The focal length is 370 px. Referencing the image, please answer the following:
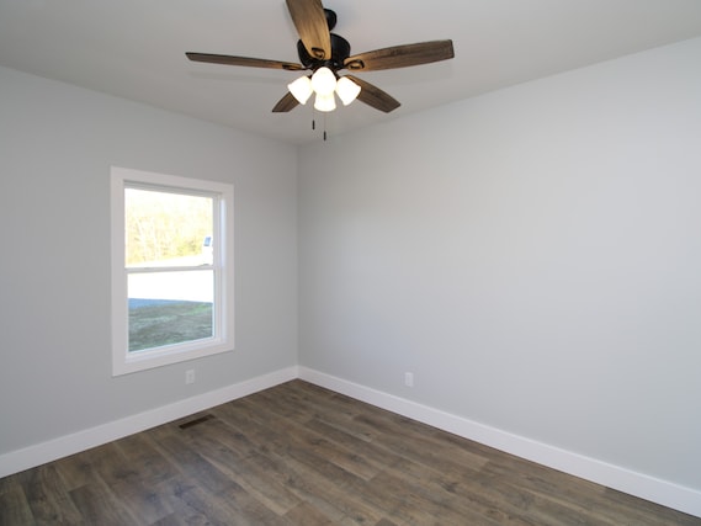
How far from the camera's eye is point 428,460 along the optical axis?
2603 millimetres

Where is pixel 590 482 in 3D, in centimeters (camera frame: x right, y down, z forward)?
(155, 141, 231)

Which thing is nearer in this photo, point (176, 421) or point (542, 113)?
point (542, 113)

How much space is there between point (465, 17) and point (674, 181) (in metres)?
1.50

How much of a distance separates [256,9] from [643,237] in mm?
2479

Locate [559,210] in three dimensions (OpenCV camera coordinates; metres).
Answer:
(1.41, -0.36, 2.43)

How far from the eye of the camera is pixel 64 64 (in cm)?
240

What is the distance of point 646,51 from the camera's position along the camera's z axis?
6.87 feet

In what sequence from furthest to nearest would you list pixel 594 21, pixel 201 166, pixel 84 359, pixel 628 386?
pixel 201 166, pixel 84 359, pixel 628 386, pixel 594 21

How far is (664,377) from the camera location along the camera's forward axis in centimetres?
209

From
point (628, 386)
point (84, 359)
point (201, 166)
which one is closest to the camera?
point (628, 386)

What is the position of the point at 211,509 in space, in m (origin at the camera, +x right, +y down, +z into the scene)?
(-0.81, 1.44, 2.17)

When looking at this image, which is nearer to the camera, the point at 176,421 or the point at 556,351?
the point at 556,351

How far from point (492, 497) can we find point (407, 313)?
1485mm

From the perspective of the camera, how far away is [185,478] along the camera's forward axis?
8.03 feet

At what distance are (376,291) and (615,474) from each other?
217cm

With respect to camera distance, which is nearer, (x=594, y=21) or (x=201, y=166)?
(x=594, y=21)

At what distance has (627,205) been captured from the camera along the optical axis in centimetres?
218

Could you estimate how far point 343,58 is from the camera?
5.74 feet

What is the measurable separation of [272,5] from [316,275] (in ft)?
8.80

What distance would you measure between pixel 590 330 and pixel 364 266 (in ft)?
6.42

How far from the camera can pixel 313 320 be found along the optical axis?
412 centimetres

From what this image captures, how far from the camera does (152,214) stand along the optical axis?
321cm
